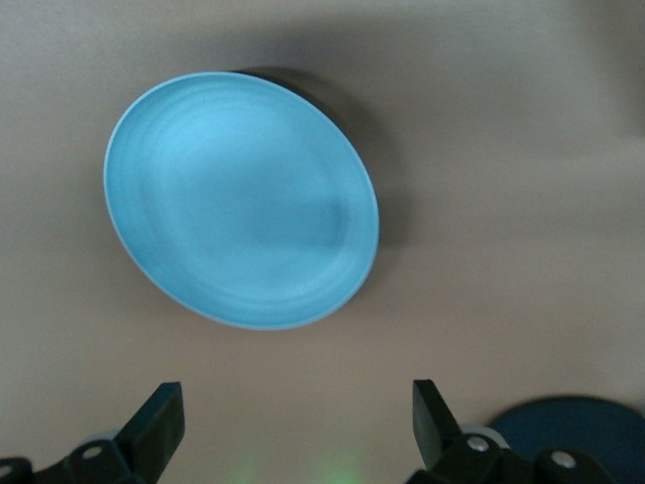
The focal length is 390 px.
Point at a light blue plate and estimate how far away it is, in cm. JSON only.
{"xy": [240, 197], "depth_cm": 29.7}
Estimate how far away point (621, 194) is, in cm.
25.3
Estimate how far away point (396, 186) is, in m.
0.28
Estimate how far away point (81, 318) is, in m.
0.39
